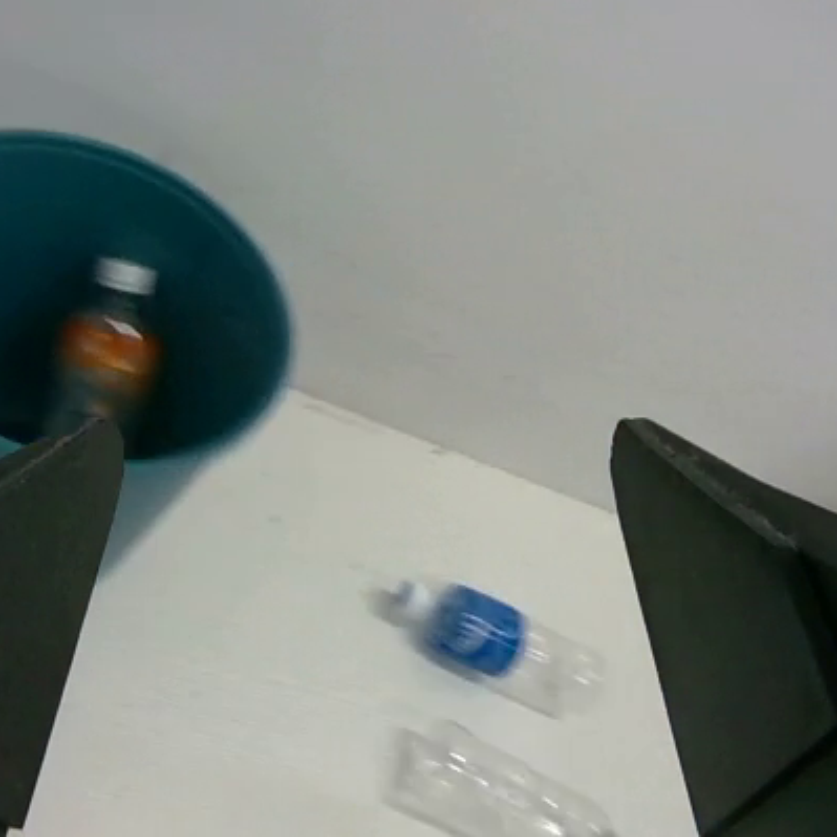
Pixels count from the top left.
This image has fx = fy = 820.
[INFO] estimated width of the blue-labelled bottle at (466, 628) (centimeters): 7.0
